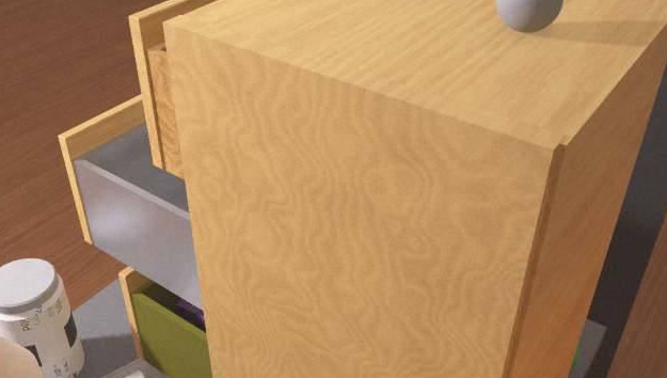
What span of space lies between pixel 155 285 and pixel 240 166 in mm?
363

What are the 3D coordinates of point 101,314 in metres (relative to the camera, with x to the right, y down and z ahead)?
(-0.323, 0.175, 0.948)

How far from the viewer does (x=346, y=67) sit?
1.371 ft

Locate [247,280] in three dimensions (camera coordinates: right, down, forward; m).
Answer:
(-0.073, 0.076, 0.571)

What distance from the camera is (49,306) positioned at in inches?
30.54

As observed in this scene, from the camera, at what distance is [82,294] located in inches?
80.73

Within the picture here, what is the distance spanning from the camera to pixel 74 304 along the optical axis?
79.30 inches

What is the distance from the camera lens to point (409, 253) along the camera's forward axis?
441 mm

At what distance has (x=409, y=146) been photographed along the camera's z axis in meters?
0.398

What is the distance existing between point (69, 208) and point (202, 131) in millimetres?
2061

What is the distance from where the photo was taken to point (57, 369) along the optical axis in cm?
82.3

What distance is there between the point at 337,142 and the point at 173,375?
0.510 metres

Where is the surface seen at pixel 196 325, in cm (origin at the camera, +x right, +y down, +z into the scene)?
(-16.7, 16.6, 83.2)

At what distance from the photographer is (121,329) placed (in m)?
0.926

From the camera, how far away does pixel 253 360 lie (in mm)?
631
